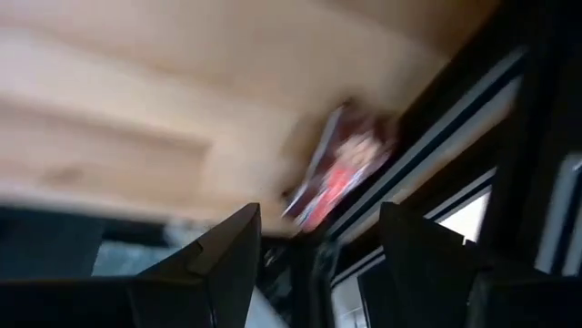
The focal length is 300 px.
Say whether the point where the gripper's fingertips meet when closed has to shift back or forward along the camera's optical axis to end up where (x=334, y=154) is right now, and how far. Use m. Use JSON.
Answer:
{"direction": "forward", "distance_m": 0.035}

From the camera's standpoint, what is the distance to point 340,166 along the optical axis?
5.82 inches

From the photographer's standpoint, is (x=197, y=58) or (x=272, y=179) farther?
(x=272, y=179)

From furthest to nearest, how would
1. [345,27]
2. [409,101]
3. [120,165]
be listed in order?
[120,165] > [409,101] > [345,27]

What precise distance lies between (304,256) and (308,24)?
0.17 meters

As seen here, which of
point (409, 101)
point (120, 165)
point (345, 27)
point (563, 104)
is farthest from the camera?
point (120, 165)

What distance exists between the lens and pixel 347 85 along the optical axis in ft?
0.44

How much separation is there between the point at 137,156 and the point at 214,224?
88 millimetres

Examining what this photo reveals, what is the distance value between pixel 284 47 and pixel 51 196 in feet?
0.61

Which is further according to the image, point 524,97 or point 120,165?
point 120,165

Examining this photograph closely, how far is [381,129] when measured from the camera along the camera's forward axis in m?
0.14

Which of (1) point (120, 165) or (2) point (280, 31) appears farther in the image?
(1) point (120, 165)

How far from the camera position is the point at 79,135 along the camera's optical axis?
150 millimetres

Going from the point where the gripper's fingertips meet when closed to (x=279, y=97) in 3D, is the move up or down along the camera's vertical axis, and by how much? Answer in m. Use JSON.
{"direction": "up", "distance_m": 0.049}

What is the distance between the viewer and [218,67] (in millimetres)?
124

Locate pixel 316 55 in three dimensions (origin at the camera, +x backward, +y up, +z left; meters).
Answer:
(-0.122, 0.045, -0.008)

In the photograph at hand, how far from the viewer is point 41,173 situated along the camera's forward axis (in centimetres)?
17.3

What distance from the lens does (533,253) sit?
87 millimetres

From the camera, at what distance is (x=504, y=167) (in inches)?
3.93

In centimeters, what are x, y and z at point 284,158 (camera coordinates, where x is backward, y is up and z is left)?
(-17.3, 0.3, 0.7)

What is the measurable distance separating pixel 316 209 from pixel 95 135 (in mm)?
125

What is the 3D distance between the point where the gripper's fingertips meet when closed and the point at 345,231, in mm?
115

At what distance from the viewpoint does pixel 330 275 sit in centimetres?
22.2

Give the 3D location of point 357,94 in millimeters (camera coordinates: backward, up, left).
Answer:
(-138, 33, -29)

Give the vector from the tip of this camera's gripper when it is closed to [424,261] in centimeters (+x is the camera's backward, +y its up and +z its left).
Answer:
(3.4, -0.7, -2.2)

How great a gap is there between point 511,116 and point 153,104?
0.15 metres

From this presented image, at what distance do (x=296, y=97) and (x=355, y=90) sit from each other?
0.03 metres
